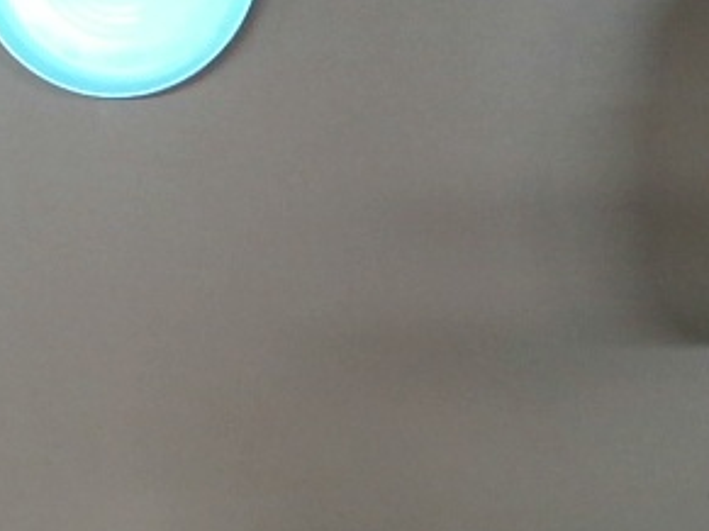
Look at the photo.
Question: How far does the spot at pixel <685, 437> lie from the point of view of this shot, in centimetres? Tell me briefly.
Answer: About 68.8 cm from the camera.

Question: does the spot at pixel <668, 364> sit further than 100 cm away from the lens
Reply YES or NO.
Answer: NO.

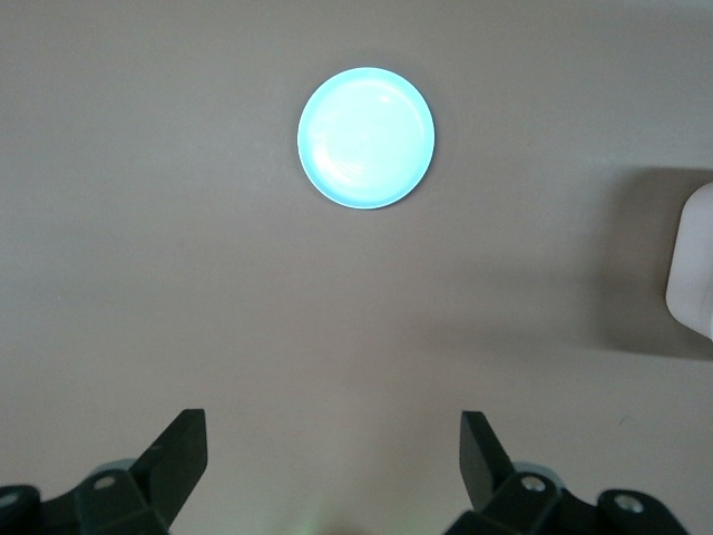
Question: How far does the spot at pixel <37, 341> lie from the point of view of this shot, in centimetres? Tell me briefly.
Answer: About 69.8 cm from the camera.

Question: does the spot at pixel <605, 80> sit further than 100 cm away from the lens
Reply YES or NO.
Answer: NO.

